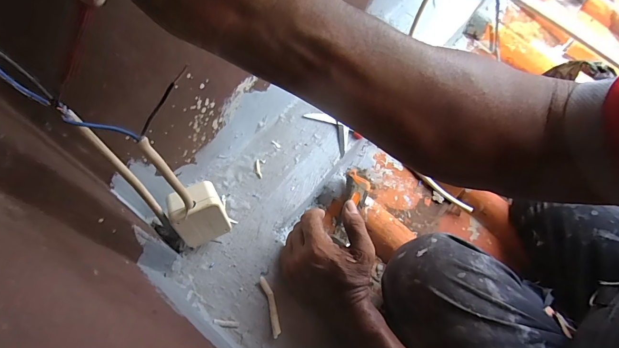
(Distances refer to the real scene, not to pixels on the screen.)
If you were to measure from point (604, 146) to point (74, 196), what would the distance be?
1.205 ft

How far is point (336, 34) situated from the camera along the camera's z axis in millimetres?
199

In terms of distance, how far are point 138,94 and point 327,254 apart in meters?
0.25

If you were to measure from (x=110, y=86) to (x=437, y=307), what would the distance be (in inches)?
15.22

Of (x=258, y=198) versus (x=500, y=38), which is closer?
(x=258, y=198)

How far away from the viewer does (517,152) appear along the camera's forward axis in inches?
9.66

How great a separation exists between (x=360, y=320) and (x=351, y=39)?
30.1 cm

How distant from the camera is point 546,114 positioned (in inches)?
9.76

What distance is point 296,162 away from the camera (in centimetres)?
50.7

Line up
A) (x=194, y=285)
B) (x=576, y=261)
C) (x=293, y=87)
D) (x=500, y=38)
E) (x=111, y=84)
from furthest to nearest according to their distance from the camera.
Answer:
(x=500, y=38) > (x=576, y=261) > (x=194, y=285) > (x=111, y=84) > (x=293, y=87)

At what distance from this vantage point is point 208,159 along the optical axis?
17.49 inches

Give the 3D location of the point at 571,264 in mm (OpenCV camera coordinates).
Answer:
(376, 131, 464)

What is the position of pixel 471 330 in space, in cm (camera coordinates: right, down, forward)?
(17.2, 16.7, 34.2)

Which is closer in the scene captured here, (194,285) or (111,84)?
(111,84)

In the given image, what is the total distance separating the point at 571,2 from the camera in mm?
889

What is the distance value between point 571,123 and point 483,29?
63.9 centimetres

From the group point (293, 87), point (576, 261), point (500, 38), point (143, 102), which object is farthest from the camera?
point (500, 38)

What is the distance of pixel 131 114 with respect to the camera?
303 millimetres

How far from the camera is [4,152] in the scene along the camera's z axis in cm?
18.0

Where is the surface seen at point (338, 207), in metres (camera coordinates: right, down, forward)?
(0.050, 0.058, 0.559)

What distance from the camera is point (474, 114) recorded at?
23.7 centimetres

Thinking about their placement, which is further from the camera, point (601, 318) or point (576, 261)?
point (576, 261)

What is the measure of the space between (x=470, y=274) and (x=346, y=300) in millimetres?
144
